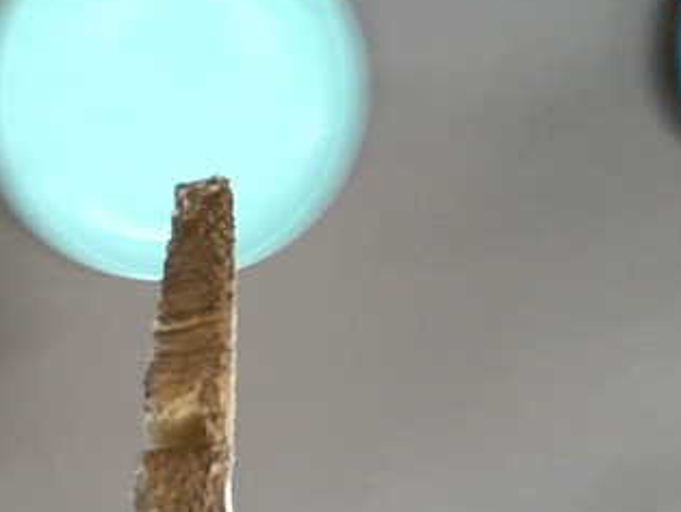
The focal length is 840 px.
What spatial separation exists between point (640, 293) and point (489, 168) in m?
0.175

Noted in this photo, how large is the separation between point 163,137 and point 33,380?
6.68 inches

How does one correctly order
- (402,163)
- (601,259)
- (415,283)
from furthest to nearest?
(601,259)
(415,283)
(402,163)

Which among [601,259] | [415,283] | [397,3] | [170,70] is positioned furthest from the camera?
[601,259]

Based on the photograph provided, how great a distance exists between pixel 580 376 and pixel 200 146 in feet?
1.151

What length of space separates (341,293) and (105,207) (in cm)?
16.7

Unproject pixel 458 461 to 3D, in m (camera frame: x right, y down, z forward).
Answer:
(0.088, 0.156, 0.642)

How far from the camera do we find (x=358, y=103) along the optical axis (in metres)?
0.508

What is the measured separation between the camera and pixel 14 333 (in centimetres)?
47.9

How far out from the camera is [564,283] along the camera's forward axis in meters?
0.615

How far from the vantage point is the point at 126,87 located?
447mm

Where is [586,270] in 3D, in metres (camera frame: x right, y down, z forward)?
(0.172, 0.011, 0.618)

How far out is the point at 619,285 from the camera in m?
0.634

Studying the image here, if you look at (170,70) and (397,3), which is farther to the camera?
(397,3)

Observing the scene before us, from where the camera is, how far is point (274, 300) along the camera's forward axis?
0.535 m

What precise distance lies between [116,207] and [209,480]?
357 millimetres

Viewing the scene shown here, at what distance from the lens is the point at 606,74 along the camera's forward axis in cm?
56.4

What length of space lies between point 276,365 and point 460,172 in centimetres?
17.2

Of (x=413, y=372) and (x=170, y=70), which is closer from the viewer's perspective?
(x=170, y=70)

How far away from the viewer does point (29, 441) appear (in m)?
0.507

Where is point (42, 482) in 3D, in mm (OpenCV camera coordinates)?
(-193, 147, 520)

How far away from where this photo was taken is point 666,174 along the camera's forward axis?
0.612 metres

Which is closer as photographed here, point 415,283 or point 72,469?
point 72,469
